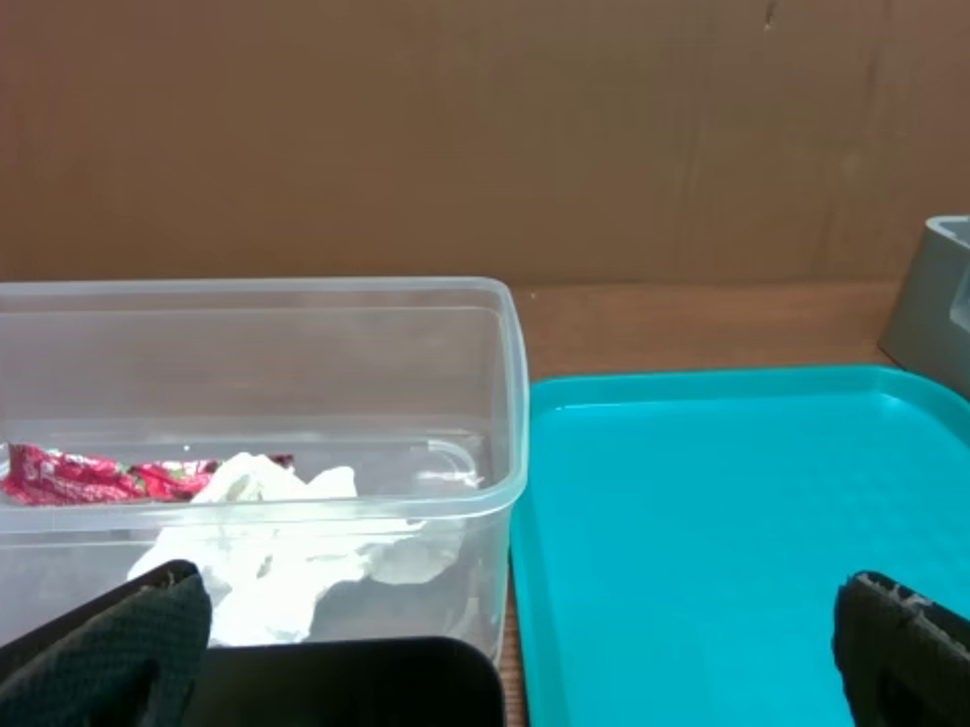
[INFO] end effector lateral offset to the red snack wrapper at (53, 477): left by 223 millimeters
[INFO] viewer distance to the red snack wrapper at (53, 477): 307 millimeters
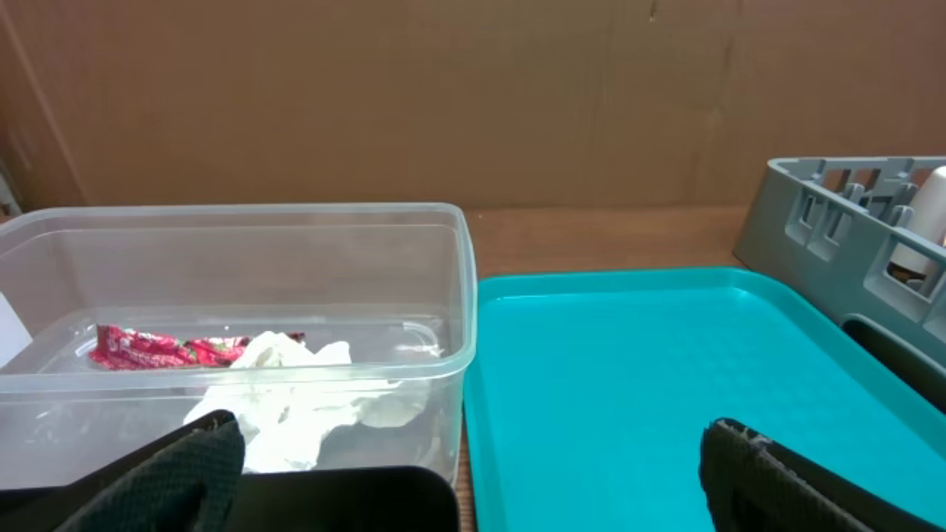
[INFO] end effector lateral offset to the red snack wrapper at (129, 349): left by 223 millimeters
[INFO] viewer distance to the red snack wrapper at (129, 349): 307 millimeters
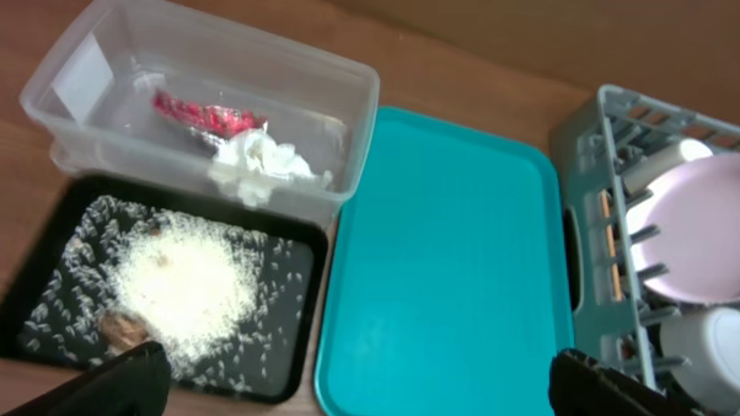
[INFO] end effector lateral offset to the black tray at (293, 315): left by 74 millimeters
[INFO] viewer distance to the black tray at (293, 315): 428 millimeters
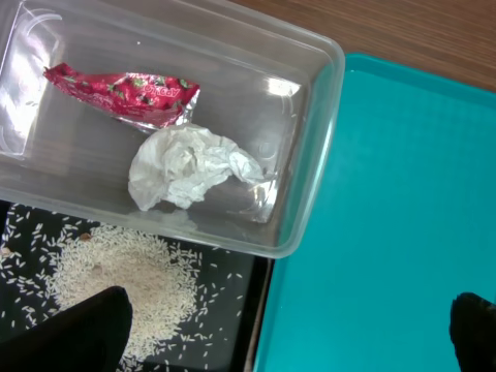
[INFO] end effector lateral offset to the white napkin at (186, 159): left by 102 millimeters
[INFO] viewer distance to the red snack wrapper at (148, 99): 327 millimeters
